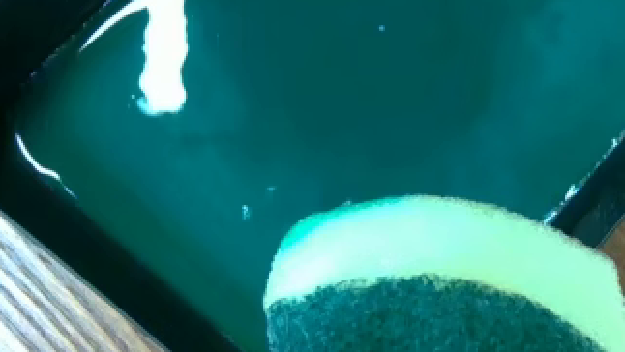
> What is the depth value of the spot at (149,22) in millimetres?
238 mm
> What is the depth value of the spot at (130,198) in millimetres?
235 mm
> What is the depth value of the spot at (322,62) in millimetres?
240 mm
> What is the depth value of the spot at (562,144) in millimetres?
240 mm
